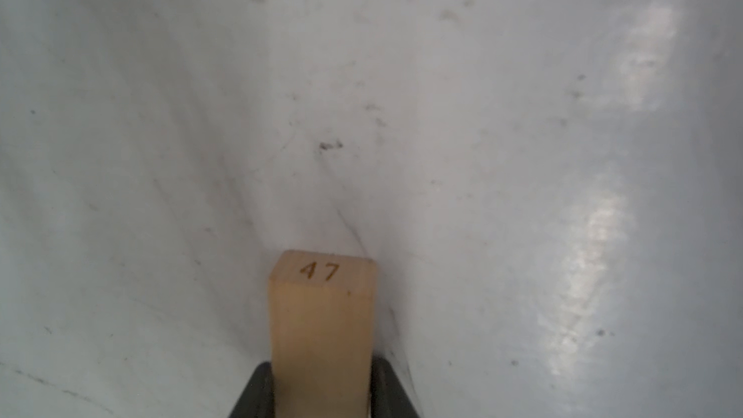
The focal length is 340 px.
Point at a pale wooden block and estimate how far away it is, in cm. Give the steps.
Location: (322, 290)
Edge pixels: (271, 367), (369, 373)
Span in pixels = √((369 - 271)² + (373 - 367)²) = 98 px
True span ≈ 2.3 cm
Distance from the camera = focal length · true span / span in pixels = 340 · 2.3 / 98 = 8.0 cm
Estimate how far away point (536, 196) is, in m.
0.07
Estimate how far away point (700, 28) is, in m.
0.06
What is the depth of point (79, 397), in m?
0.13
